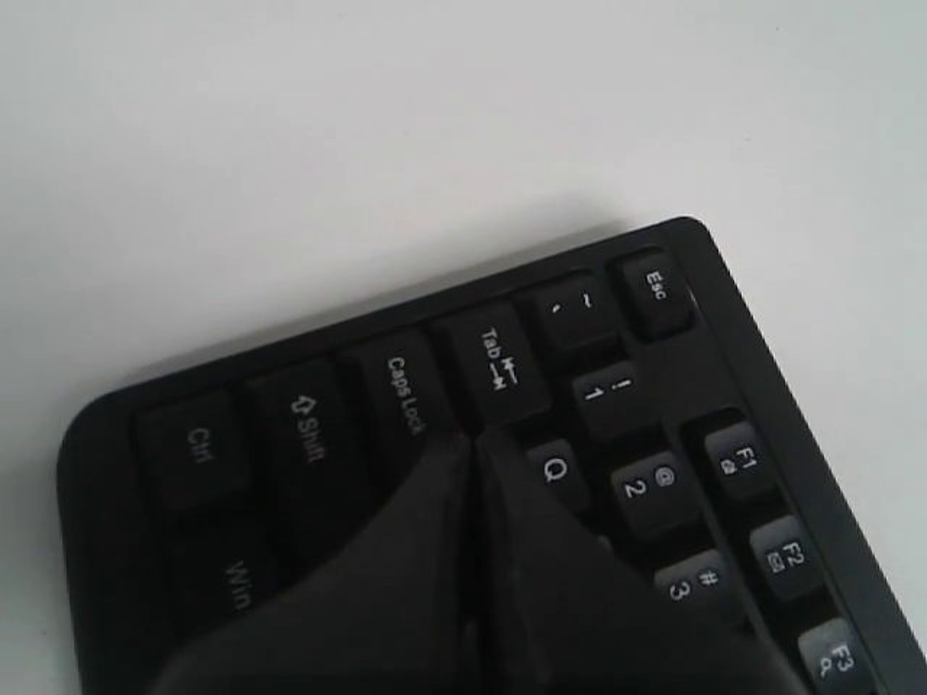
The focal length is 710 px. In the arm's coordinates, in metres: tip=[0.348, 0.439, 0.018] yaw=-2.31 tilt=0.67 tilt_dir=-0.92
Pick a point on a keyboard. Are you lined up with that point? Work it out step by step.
Keyboard: pixel (213, 478)
Where the gripper would land if it went straight down: (445, 522)
Offset right in the picture ≈ -0.045 m
Offset up in the picture ≈ 0.006 m
Picture right, in the arm's axes = (cos(yaw), sin(yaw)) = (cos(-2.31), sin(-2.31)) = (-0.674, -0.739)
Picture up, in the arm's axes = (-sin(yaw), cos(yaw)) = (0.739, -0.674)
Move = offset right × picture right + offset up × picture up = -0.045 × (-0.674, -0.739) + 0.006 × (0.739, -0.674) = (0.035, 0.029) m
New position = tip + move = (0.348, 0.439) + (0.035, 0.029) = (0.383, 0.468) m
Distance to move = √(0.035² + 0.029²) = 0.045 m
Lined up (within 0.02 m)? 0.045 ≥ 0.02, so no
